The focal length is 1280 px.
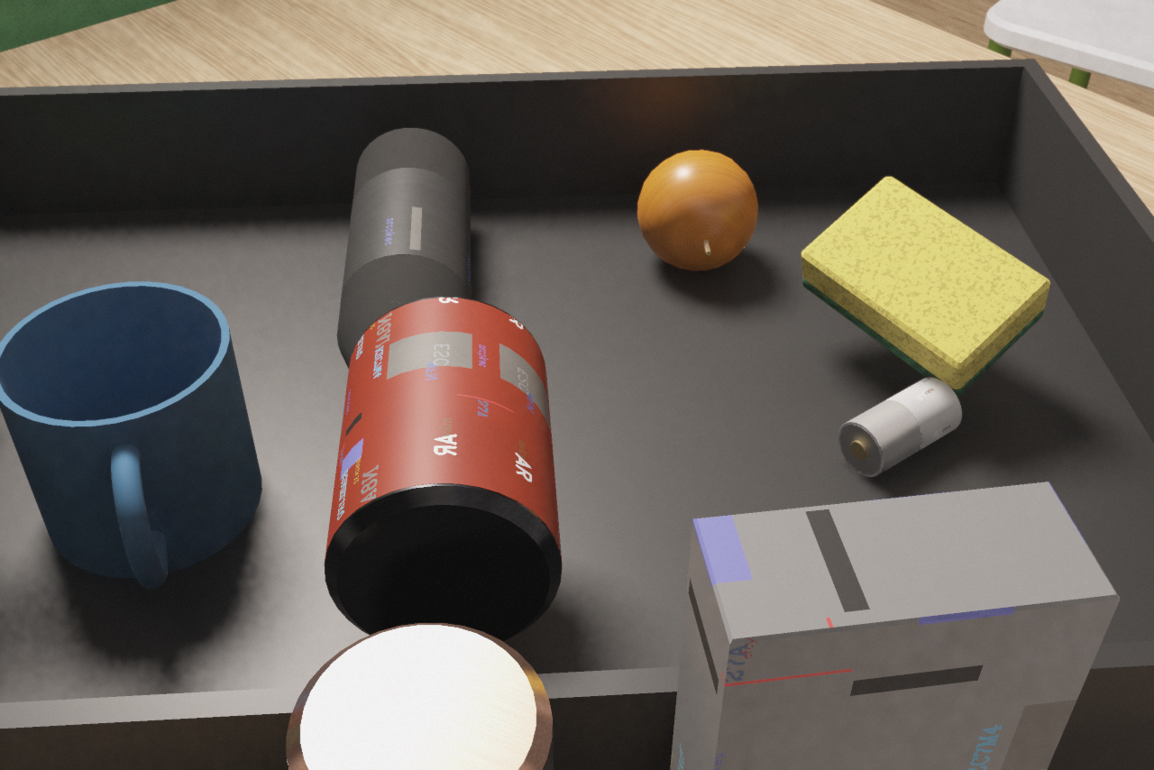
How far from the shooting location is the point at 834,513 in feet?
1.02

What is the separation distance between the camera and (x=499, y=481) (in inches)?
15.17

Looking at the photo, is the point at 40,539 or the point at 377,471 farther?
the point at 40,539

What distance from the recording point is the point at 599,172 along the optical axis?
71.3cm

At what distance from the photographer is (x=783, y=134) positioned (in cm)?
70.5

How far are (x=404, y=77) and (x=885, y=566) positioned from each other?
1.509ft

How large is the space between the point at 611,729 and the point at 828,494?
19.0 centimetres

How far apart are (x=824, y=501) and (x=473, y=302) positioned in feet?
0.59

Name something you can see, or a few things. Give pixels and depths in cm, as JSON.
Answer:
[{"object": "battery", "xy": [900, 426], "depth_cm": 53.9}, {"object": "sponge", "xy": [924, 284], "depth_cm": 56.2}]

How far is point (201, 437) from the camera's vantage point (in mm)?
481

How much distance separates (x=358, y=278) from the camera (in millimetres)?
569

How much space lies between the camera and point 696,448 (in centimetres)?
56.3

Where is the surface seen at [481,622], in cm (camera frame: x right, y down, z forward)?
(-3.0, 7.6, 40.8)

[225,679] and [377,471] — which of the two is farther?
[225,679]

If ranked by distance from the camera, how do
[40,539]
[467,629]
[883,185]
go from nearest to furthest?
[467,629], [40,539], [883,185]

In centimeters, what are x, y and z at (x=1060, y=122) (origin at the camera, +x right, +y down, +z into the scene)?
(24.5, -13.3, 64.6)

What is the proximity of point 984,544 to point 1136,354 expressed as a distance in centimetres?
32.2

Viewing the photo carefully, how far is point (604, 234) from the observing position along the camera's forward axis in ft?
2.27
